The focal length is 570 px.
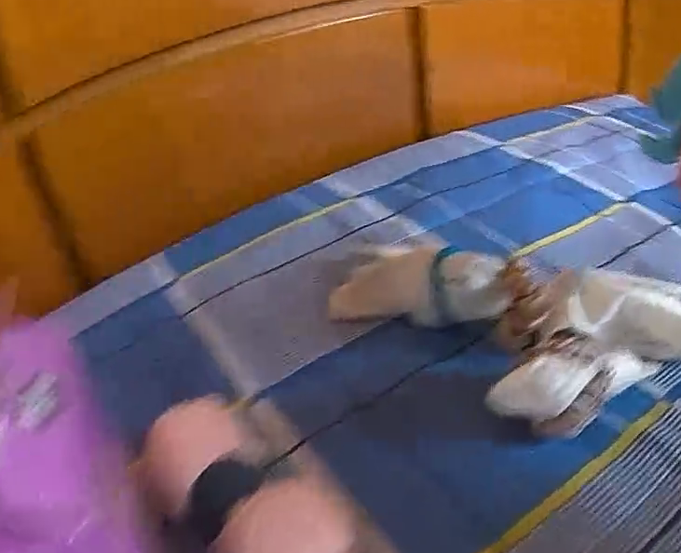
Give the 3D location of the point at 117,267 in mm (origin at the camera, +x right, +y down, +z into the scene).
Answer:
(-197, -17, 486)

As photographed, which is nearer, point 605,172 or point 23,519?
point 23,519

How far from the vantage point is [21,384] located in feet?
0.507

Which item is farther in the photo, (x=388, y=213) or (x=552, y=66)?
(x=552, y=66)

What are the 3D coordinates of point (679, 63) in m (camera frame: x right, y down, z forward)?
(0.172, -0.128, 0.257)

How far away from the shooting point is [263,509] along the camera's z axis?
21.0 centimetres

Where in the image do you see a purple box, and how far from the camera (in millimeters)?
[36,530], 125 millimeters

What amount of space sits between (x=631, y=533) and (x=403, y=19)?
0.496 meters

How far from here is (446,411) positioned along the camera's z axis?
0.908ft

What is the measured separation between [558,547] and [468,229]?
0.836ft

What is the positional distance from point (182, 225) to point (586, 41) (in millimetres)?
542

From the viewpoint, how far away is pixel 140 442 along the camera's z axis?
0.945 ft

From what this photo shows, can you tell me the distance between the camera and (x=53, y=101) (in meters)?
0.407

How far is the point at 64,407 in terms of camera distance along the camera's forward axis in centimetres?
16.0

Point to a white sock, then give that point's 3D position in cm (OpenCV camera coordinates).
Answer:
(417, 277), at (4.2, 0.1, 31.8)

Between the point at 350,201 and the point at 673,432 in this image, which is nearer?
the point at 673,432

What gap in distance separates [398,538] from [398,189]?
0.319 meters

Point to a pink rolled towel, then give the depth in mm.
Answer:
(268, 519), 206 mm

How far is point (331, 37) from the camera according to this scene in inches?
19.95

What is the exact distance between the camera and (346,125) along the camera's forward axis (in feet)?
1.810
